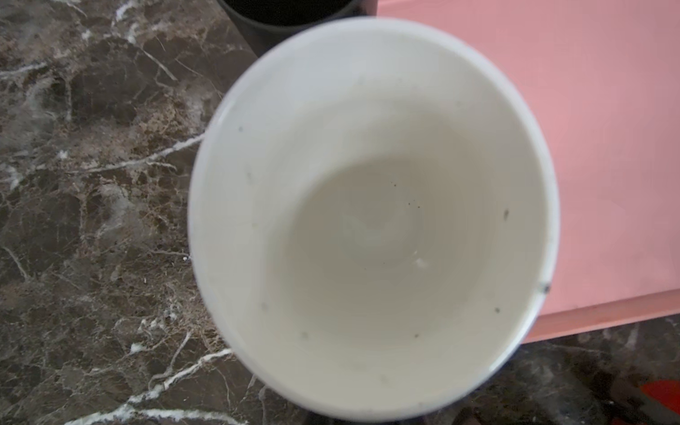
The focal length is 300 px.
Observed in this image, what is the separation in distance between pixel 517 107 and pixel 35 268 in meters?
0.339

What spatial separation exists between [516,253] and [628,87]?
0.255m

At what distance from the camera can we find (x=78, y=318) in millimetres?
242

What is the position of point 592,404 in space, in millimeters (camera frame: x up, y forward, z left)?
(-119, 187, -168)

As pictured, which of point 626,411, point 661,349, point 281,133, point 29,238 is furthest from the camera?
point 29,238

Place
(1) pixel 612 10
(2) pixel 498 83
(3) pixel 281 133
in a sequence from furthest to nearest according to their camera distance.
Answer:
1. (1) pixel 612 10
2. (3) pixel 281 133
3. (2) pixel 498 83

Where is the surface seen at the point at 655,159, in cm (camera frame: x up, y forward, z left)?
(3.7, 20.4, -23.3)

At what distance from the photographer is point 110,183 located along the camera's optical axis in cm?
25.8

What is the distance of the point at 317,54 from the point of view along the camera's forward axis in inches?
2.84

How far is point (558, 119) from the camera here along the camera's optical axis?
0.713ft

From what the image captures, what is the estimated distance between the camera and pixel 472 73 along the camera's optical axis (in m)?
0.063

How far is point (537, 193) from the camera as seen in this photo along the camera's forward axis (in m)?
0.060

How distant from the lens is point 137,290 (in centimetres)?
24.0

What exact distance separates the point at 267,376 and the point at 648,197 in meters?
0.277

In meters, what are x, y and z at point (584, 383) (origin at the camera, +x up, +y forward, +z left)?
(-0.107, 0.189, -0.164)

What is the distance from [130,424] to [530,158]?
0.288m

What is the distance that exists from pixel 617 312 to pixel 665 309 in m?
0.029

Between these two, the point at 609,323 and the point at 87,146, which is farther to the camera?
the point at 87,146

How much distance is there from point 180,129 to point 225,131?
0.219 metres

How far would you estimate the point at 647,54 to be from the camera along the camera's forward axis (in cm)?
21.6

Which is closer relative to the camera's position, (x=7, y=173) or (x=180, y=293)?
(x=180, y=293)

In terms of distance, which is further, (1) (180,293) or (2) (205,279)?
(1) (180,293)

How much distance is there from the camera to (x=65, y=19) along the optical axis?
0.961 feet
